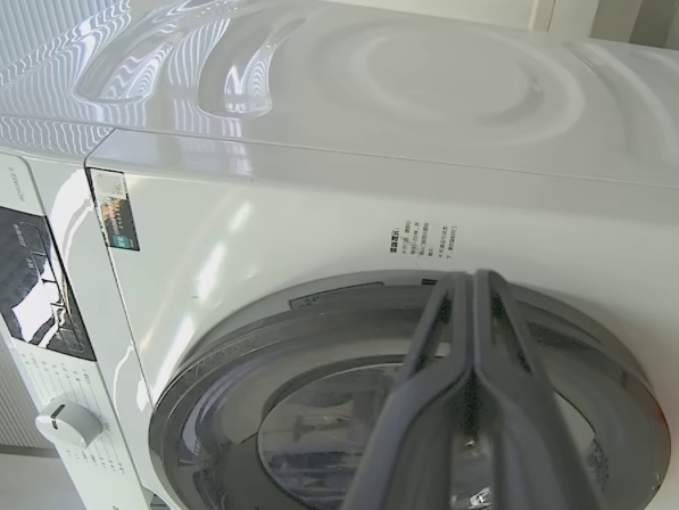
depth to pixel (91, 261) = 48.2 centimeters.
camera range to pixel (63, 213) = 45.7 centimeters.
estimated depth of pixel (216, 346) = 47.8 centimeters.
pixel (657, 319) depth (from camera) = 42.8 centimeters.
deeper of pixel (191, 227) and pixel (580, 109) = Pixel (580, 109).
pixel (137, 106) observed depth = 49.4 centimeters.
Euclidean distance pixel (63, 213) to pixel (580, 109) = 45.6 centimeters.
